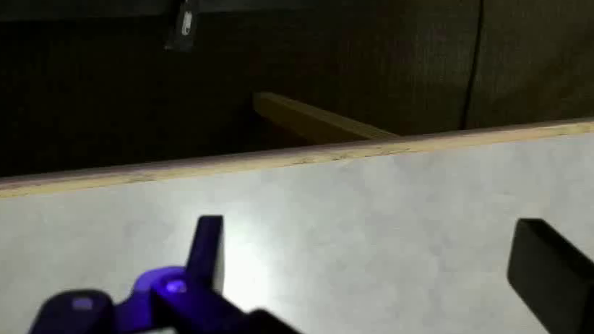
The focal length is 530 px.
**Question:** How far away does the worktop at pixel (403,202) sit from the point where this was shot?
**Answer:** Roughly 56.5 cm.

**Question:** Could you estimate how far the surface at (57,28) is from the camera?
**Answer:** Roughly 114.4 cm.

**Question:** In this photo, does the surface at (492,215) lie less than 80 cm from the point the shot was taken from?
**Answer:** Yes.

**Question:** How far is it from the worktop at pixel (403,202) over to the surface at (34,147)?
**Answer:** Roughly 93.8 cm.

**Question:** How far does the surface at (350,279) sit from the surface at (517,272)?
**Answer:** Roughly 41.7 cm.

